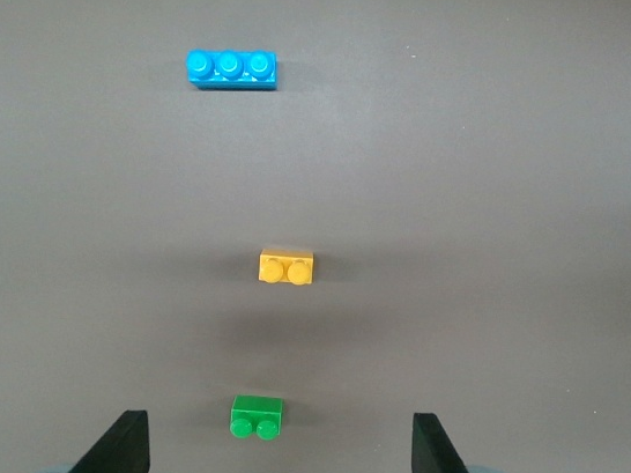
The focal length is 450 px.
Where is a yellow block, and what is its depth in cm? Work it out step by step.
Location: (288, 266)
Endpoints: (260, 266), (312, 269)
Size in the image = sqrt((312 - 260)^2 + (269 - 266)^2) = 52 px
Actual size ≈ 6.0 cm
Distance = focal length * actual size / size in the image = 450 * 6.0 / 52 = 51.9 cm
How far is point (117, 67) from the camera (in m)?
0.512
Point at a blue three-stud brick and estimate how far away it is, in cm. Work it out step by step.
Location: (213, 69)
Endpoints: (187, 68), (276, 71)
Size in the image = sqrt((276 - 187)^2 + (71 - 68)^2) = 89 px
Actual size ≈ 9.4 cm
Distance = focal length * actual size / size in the image = 450 * 9.4 / 89 = 47.5 cm
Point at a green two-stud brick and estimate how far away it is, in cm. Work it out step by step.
Location: (254, 413)
Endpoints: (231, 415), (281, 419)
Size in the image = sqrt((281 - 231)^2 + (419 - 415)^2) = 50 px
Actual size ≈ 6.4 cm
Distance = focal length * actual size / size in the image = 450 * 6.4 / 50 = 57.6 cm
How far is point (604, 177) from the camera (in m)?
0.551
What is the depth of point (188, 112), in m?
0.524
